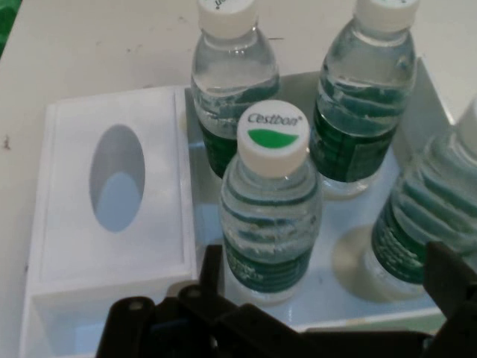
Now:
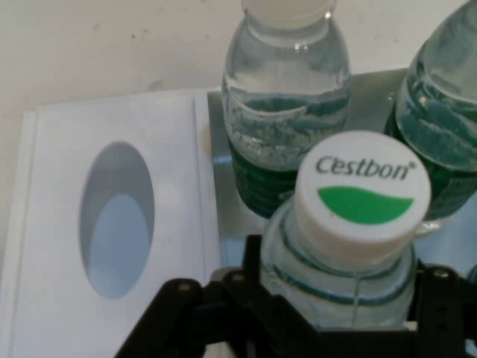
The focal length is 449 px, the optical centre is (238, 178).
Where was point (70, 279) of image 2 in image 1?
[84, 220]
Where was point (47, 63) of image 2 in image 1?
[58, 70]
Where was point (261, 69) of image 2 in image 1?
[215, 66]
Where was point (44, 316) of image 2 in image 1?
[65, 245]
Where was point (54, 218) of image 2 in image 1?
[71, 179]
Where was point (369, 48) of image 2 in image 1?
[319, 57]
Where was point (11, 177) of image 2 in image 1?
[30, 160]
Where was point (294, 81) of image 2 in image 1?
[237, 74]
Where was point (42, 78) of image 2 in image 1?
[54, 82]
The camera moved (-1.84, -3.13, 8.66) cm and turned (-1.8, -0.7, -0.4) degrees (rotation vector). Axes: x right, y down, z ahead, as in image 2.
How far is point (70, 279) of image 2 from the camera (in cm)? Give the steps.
Same point in image 1: (84, 220)
Lens distortion: small
Corrected for the turn = (84, 220) rotated by (1.8, 0.7, 0.4) degrees = (90, 205)
Shift in y = 205 - 279 = -74 px
Pixels from centre = 205 - 178 = 27 px
Depth = (focal length * move down - pixels from centre * move ahead) / shift = (449 * (-3.13) - 27 * 8.66) / (-74) = (-1405.37 - 233.82) / (-74) = -1639.19 / (-74) = 22.2 cm
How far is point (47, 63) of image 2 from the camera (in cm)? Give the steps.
Same point in image 1: (58, 70)
Lens distortion: small
Corrected for the turn = (58, 70) rotated by (1.8, 0.7, 0.4) degrees = (64, 54)
Shift in x = 64 - 47 = 17 px
Pixels from centre = 64 - 238 = -174 px
Depth = (focal length * move right - pixels from centre * move ahead) / shift = (449 * (-1.84) - (-174) * 8.66) / 17 = (-826.16 - (-1506.84)) / 17 = 680.68 / 17 = 40.0 cm
